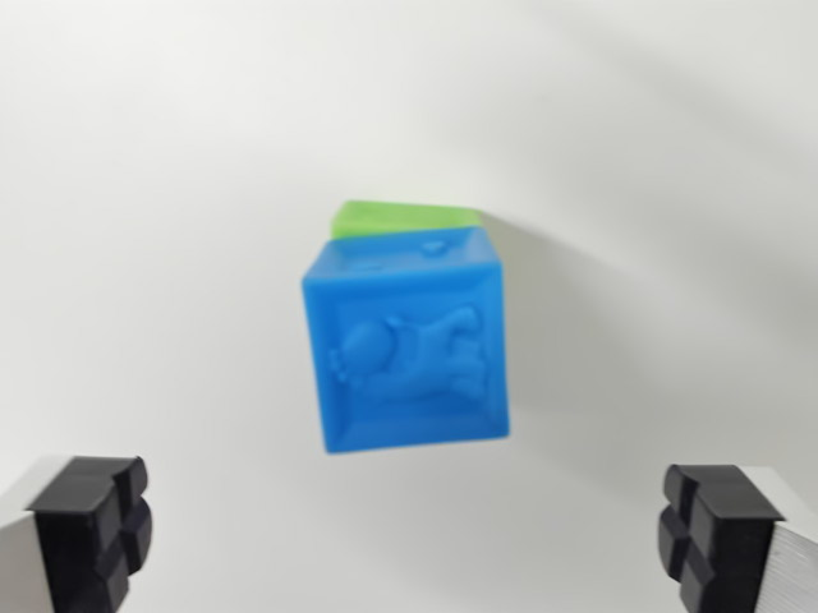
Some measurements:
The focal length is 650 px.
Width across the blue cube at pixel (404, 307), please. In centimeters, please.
5.2 centimeters.
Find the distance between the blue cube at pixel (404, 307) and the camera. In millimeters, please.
177 millimeters.
